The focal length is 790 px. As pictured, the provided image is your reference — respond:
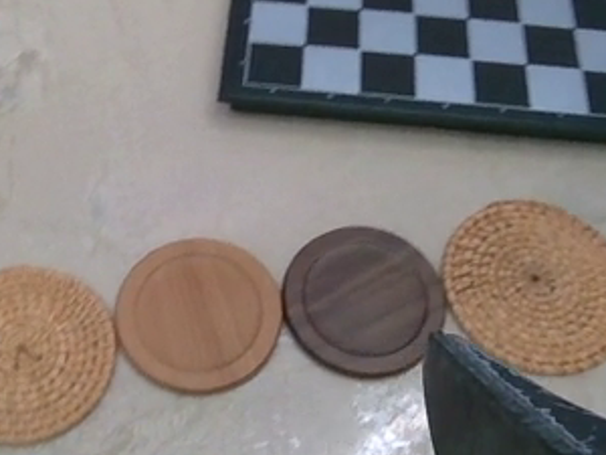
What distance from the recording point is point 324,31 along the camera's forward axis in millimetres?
514

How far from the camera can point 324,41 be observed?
1.673ft

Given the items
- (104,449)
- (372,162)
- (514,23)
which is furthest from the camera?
(514,23)

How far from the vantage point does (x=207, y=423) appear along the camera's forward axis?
0.40 metres

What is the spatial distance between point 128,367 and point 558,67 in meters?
0.33

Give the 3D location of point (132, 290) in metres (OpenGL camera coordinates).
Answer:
(-0.094, -0.034, -0.426)

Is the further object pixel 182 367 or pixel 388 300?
pixel 388 300

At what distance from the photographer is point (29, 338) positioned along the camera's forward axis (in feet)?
1.34

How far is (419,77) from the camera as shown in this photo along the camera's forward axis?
0.50m

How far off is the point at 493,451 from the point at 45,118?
43.0 centimetres

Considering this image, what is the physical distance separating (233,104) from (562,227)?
8.24 inches

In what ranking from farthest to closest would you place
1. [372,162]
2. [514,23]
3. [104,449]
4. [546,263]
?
1. [514,23]
2. [372,162]
3. [546,263]
4. [104,449]

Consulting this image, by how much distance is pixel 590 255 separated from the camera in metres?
0.47

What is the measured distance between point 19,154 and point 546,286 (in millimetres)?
320

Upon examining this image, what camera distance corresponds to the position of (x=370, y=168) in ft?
1.60

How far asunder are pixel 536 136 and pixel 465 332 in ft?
0.48

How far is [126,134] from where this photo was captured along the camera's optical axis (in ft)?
1.59

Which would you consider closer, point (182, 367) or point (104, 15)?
point (182, 367)

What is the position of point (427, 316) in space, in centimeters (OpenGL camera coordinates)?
(6.7, -4.8, -43.5)

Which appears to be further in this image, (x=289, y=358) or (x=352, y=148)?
(x=352, y=148)

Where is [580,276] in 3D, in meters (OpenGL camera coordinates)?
(0.156, -0.027, -0.459)

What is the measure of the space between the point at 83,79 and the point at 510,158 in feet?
0.91

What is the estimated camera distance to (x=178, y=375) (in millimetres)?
405
